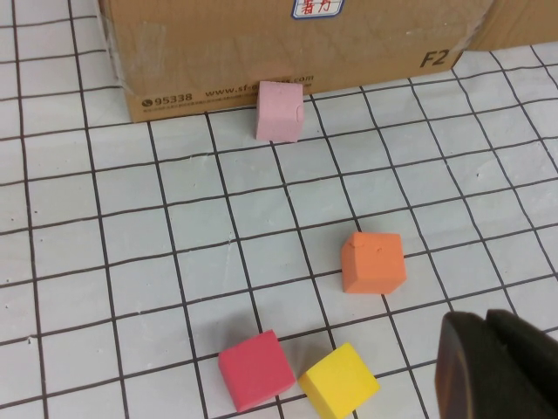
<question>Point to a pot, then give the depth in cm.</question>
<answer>not found</answer>
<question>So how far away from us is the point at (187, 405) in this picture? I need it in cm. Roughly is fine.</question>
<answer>roughly 35 centimeters</answer>
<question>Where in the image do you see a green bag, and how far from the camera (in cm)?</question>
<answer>green bag not visible</answer>
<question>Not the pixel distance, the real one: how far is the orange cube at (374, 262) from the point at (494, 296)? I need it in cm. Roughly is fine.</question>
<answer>roughly 11 centimeters</answer>
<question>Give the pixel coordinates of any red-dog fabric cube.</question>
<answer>not in this picture</answer>
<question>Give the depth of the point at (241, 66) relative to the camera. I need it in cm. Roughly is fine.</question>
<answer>roughly 41 centimeters</answer>
